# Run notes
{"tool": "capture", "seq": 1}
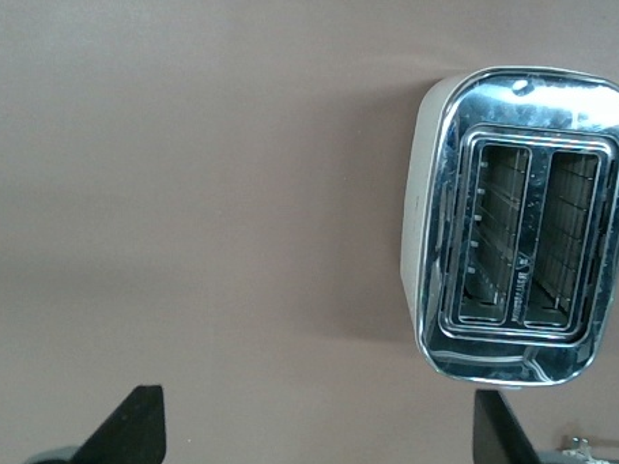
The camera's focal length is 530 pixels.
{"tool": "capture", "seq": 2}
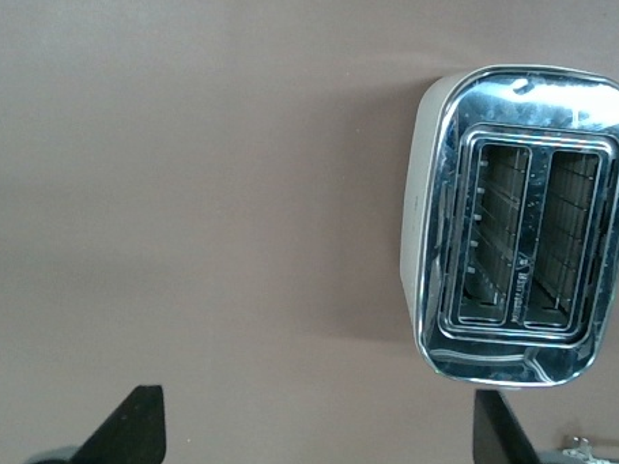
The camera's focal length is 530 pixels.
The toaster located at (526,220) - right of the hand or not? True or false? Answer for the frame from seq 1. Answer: True
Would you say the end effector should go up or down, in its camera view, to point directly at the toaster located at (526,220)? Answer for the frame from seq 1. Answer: up
